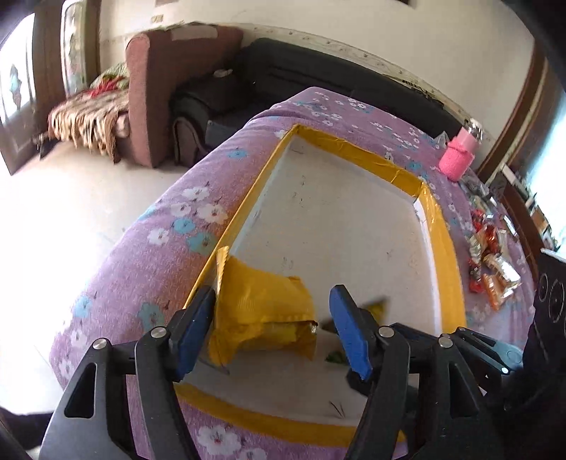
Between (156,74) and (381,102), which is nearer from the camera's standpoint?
(156,74)

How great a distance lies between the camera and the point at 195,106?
1.01 m

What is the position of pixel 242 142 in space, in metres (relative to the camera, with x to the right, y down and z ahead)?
(-0.040, -0.122, 0.276)

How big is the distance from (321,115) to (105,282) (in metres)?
0.45

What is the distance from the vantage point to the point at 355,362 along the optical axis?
0.229 feet

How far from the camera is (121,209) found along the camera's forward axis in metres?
1.04

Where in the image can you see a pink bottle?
(460, 159)

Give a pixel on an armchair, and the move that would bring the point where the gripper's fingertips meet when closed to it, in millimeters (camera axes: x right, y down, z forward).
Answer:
(159, 81), offset (-603, -838, 714)

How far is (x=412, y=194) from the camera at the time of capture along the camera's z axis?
281mm

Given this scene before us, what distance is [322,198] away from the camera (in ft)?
0.80

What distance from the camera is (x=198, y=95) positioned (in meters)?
0.98

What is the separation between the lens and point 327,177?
270 mm

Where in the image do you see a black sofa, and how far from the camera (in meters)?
(283, 74), 1.224 meters

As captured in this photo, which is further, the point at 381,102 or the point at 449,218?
the point at 381,102

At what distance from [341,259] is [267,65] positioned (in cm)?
156.7

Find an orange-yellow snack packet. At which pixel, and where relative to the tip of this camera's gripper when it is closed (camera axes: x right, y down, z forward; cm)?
(265,304), offset (-0.3, 0.4, -1.7)

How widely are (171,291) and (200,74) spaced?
1.46 meters

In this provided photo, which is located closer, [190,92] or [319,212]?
[319,212]

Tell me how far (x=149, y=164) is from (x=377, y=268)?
143.4 centimetres

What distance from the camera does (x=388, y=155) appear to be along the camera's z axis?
13.59 inches

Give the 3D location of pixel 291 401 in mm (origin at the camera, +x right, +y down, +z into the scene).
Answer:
(13, 113, 113)
